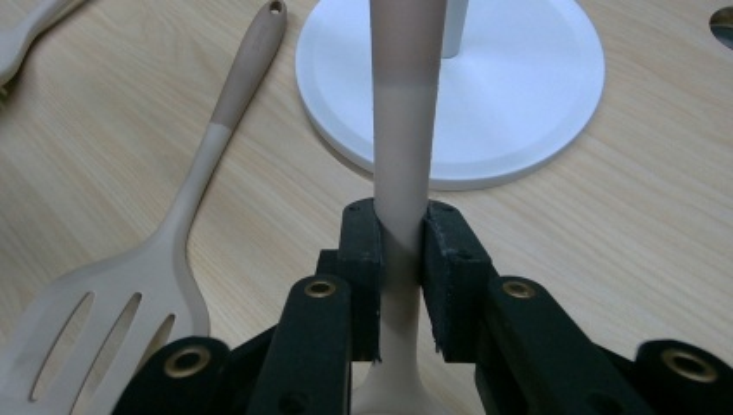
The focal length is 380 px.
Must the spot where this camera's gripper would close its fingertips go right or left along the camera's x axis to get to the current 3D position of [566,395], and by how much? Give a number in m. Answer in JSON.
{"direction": "right", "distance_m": 0.016}

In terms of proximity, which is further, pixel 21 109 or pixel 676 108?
pixel 21 109

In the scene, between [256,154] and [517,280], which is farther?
[256,154]

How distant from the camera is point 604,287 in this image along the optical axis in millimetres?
200

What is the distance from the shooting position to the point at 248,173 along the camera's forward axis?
240 millimetres

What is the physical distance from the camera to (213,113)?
24.5cm

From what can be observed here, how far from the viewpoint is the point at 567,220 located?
8.52 inches

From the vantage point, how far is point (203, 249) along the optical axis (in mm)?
221

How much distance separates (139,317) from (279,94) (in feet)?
0.539

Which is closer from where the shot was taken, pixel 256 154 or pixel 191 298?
pixel 191 298

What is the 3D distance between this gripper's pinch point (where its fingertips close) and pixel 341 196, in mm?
121

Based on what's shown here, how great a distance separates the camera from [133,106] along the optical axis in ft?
0.879

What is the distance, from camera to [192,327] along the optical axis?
0.643 ft

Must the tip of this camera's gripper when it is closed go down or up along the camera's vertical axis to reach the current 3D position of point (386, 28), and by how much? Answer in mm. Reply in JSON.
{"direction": "up", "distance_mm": 37}

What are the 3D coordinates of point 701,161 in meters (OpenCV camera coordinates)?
(0.204, -0.028, 0.227)

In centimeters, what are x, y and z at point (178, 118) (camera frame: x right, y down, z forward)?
(-13.0, -6.2, 26.1)

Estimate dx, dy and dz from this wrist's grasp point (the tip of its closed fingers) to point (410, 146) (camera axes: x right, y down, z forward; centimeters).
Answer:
(0.0, -1.8, -4.0)

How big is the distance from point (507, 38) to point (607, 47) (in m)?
0.075

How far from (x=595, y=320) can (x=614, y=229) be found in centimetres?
5.5

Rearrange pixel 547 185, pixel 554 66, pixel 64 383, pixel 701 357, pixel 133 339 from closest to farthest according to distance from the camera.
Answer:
pixel 701 357
pixel 64 383
pixel 133 339
pixel 547 185
pixel 554 66

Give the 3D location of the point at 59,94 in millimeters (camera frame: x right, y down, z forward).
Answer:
(-227, -84, 276)

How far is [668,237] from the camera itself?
20.9 cm

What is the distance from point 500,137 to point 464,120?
25mm

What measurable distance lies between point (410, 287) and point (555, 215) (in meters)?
0.160

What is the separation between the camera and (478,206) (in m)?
0.223

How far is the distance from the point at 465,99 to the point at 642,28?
0.506 ft

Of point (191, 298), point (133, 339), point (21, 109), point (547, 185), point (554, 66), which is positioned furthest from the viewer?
point (21, 109)
